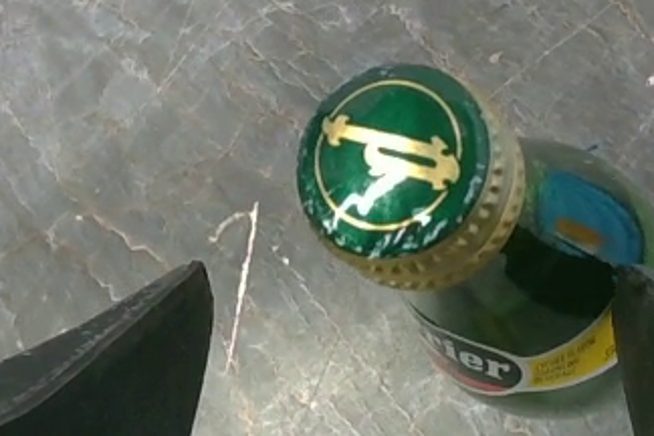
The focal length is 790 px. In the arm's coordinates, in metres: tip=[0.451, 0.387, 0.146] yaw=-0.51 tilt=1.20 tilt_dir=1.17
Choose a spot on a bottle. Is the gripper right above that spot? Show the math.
Bottle: at (505, 237)
Where the gripper would land: (407, 289)
Offset right in the image ≈ 0.026 m
Offset up in the image ≈ -0.001 m
Image right, in the arm's axes = (cos(yaw), sin(yaw)) = (cos(-0.51), sin(-0.51)) = (0.873, -0.488)
Image up, in the arm's axes = (-sin(yaw), cos(yaw)) = (0.488, 0.873)
Move = offset right * image right + offset up * image up = 0.026 * (0.873, -0.488) + (-0.001) * (0.488, 0.873) = (0.022, -0.014) m
Goal = tip + move = (0.451, 0.387) + (0.022, -0.014) = (0.473, 0.373) m
Length of the move = sqrt(0.022^2 + (-0.014)^2) = 0.026 m
Lined up (within 0.02 m)? 0.026 >= 0.02, so no
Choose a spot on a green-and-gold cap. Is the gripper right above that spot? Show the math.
Green-and-gold cap: at (410, 176)
Where the gripper would land: (407, 289)
Offset right in the image ≈ 0.017 m
Offset up in the image ≈ 0.003 m
Image right, in the arm's axes = (cos(yaw), sin(yaw)) = (cos(-0.51), sin(-0.51)) = (0.873, -0.488)
Image up, in the arm's axes = (-sin(yaw), cos(yaw)) = (0.488, 0.873)
Move = offset right * image right + offset up * image up = 0.017 * (0.873, -0.488) + 0.003 * (0.488, 0.873) = (0.016, -0.006) m
Goal = tip + move = (0.451, 0.387) + (0.016, -0.006) = (0.467, 0.381) m
Length of the move = sqrt(0.016^2 + (-0.006)^2) = 0.017 m
Lined up (within 0.02 m)? 0.017 < 0.02, so yes
